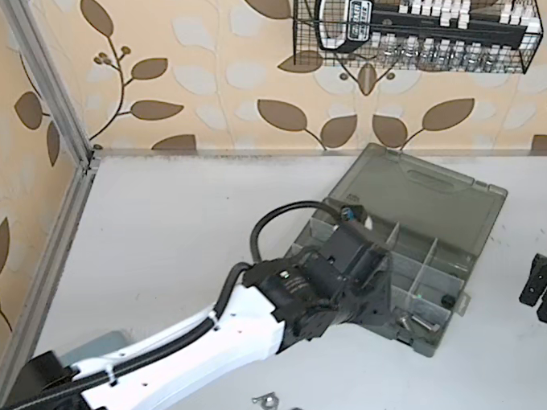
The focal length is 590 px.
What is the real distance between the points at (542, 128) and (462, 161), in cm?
17.9
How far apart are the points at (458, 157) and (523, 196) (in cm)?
15.2
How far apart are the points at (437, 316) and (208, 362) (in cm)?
53.7
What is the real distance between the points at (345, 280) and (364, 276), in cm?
3.1
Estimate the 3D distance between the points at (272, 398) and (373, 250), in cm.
39.0
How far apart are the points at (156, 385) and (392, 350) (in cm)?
54.8
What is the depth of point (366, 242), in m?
0.61
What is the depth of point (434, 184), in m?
1.18
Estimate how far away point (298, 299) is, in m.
0.56
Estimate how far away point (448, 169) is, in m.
1.20
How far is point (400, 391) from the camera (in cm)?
92.7
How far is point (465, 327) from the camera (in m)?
0.96
